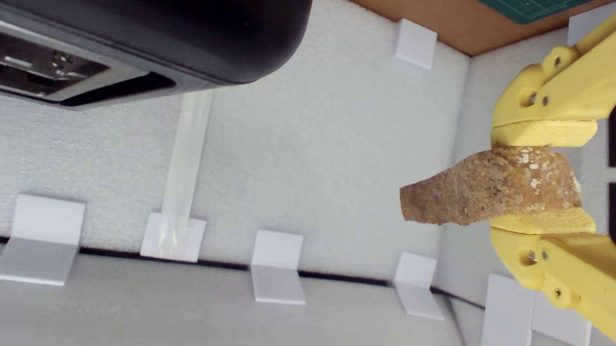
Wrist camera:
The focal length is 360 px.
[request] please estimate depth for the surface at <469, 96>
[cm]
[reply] 65.7 centimetres
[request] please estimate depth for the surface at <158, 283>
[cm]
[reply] 47.0 centimetres
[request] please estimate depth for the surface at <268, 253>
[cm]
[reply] 54.9 centimetres
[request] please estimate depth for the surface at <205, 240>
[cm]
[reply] 51.6 centimetres
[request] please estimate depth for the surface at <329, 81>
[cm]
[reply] 55.8 centimetres
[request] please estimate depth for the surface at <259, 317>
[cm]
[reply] 48.6 centimetres
